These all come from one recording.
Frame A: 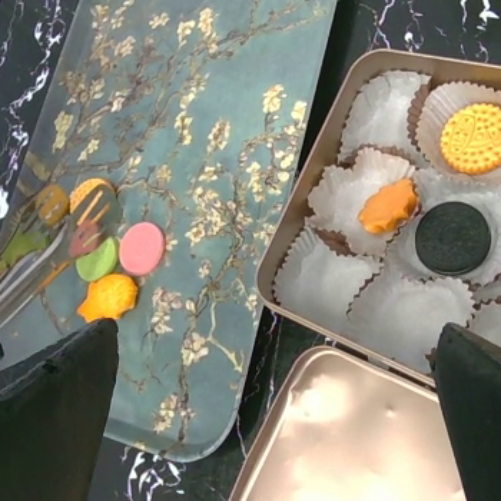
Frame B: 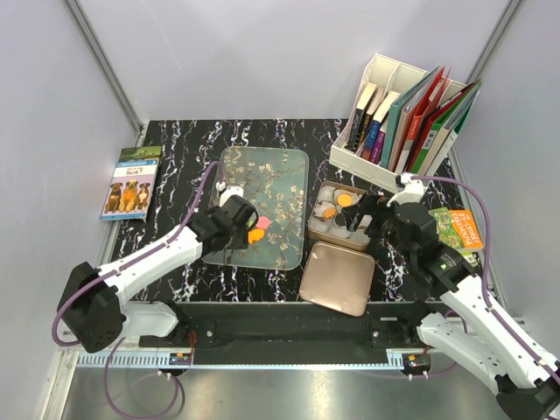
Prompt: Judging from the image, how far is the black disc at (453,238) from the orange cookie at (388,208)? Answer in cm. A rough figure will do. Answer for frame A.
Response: 4 centimetres

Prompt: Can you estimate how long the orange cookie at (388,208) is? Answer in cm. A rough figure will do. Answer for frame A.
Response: 4 centimetres

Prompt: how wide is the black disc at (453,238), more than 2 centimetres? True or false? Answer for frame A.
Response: true

